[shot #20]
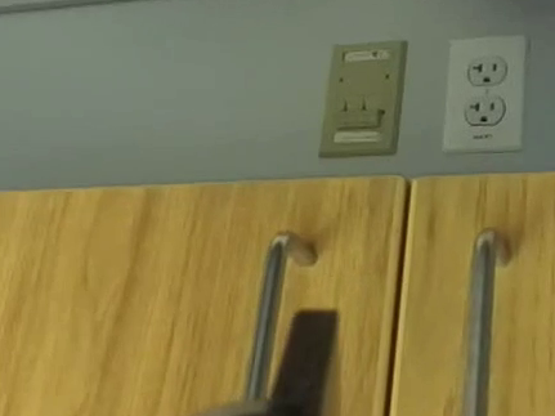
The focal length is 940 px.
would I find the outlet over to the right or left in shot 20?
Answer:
right
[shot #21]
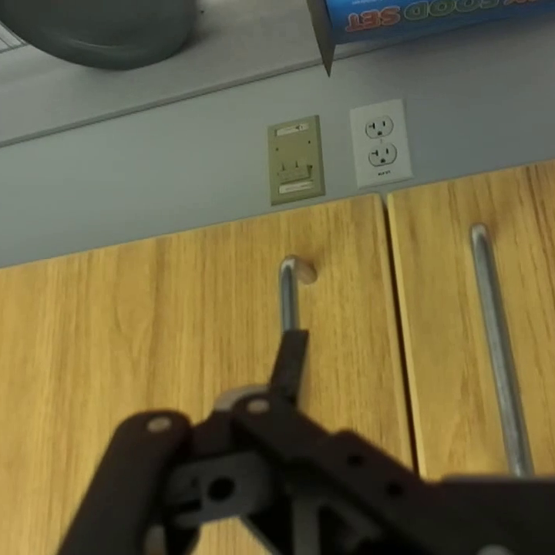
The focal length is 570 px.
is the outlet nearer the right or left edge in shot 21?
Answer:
right
